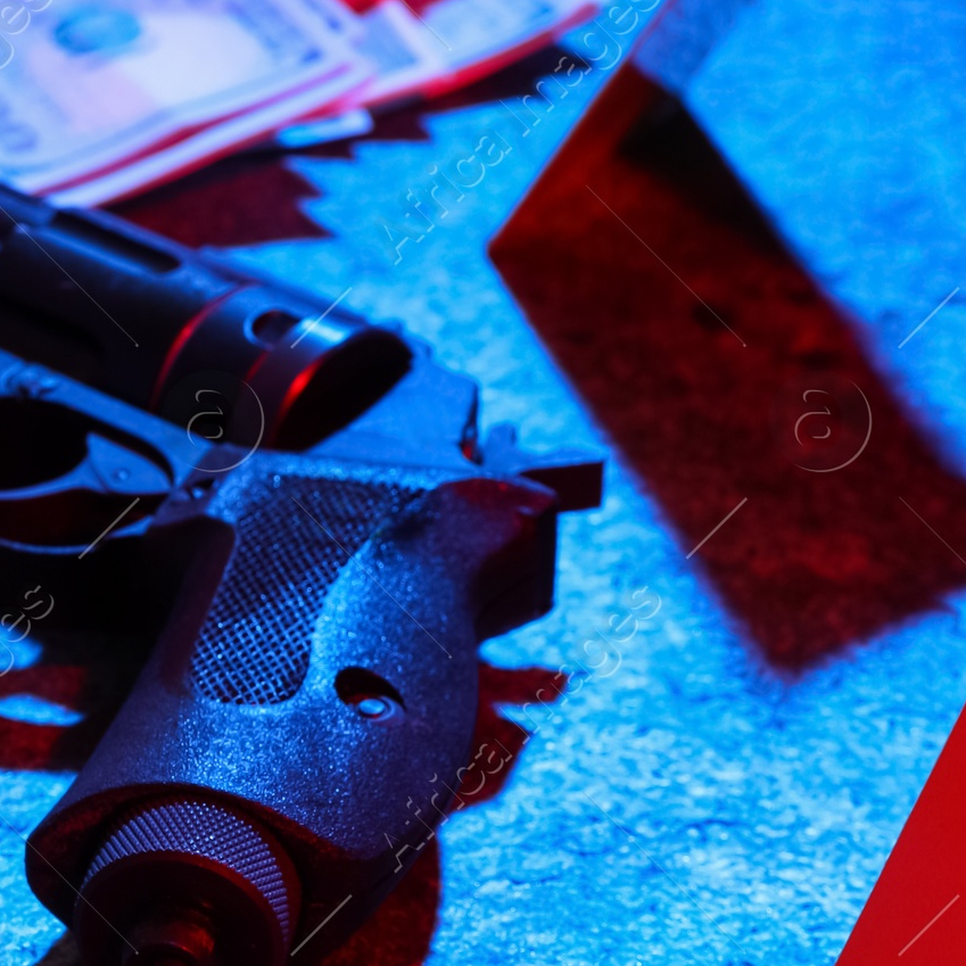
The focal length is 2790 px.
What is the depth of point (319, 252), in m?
0.467
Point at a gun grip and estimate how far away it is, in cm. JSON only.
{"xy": [295, 715], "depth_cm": 33.7}
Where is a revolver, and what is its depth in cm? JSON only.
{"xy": [199, 556], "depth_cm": 36.4}
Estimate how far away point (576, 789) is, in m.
0.383
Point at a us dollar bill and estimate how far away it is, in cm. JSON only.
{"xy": [107, 2], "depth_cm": 51.0}
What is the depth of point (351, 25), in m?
0.504
